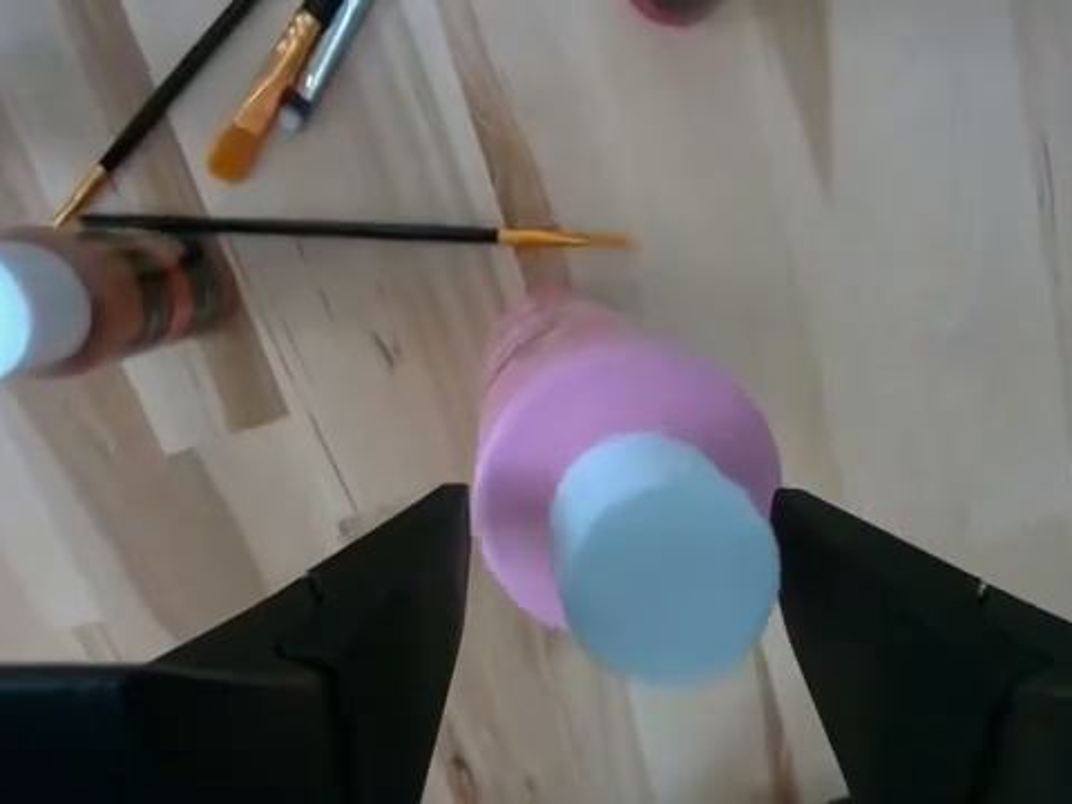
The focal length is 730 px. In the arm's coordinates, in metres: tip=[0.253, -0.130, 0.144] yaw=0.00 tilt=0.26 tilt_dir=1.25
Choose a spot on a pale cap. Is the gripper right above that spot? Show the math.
Pale cap: pixel (610, 483)
Where the gripper would land: (625, 533)
Error right in the picture: about -0.007 m
Error up in the picture: about 0.013 m
Picture right, in the arm's axes = (cos(yaw), sin(yaw)) = (cos(0.00), sin(0.00)) = (1.000, 0.000)
Picture up, in the arm's axes = (-sin(yaw), cos(yaw)) = (0.000, 1.000)
Move = error right * picture right + error up * picture up = -0.007 * (1.000, 0.000) + 0.013 * (0.000, 1.000) = (-0.007, 0.013) m
Goal = tip + move = (0.253, -0.130) + (-0.007, 0.013) = (0.246, -0.117) m
Distance to move = sqrt((-0.007)^2 + 0.013^2) = 0.015 m
Lined up (within 0.02 m)? 0.015 < 0.02, so yes
